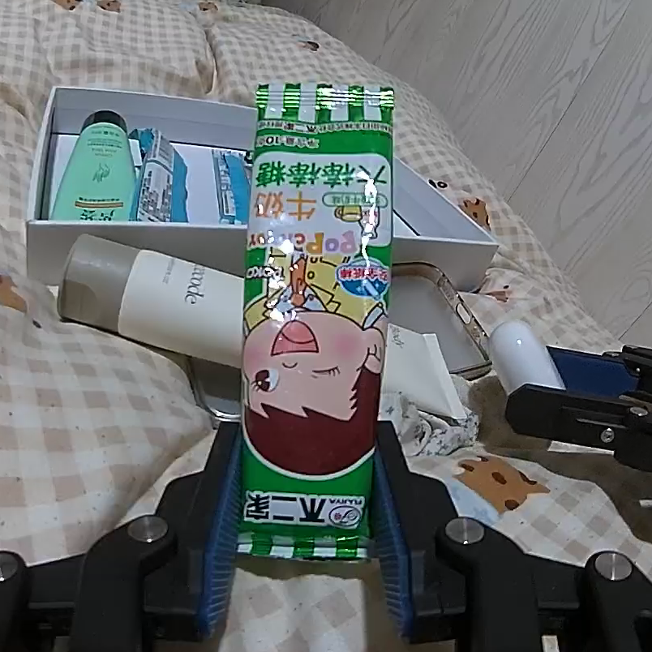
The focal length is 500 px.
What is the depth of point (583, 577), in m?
0.067
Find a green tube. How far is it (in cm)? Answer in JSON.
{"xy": [91, 173], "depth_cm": 25.1}
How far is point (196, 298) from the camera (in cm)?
17.1
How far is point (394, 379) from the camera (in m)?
0.187
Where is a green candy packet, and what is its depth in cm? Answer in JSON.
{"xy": [316, 296], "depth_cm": 10.6}
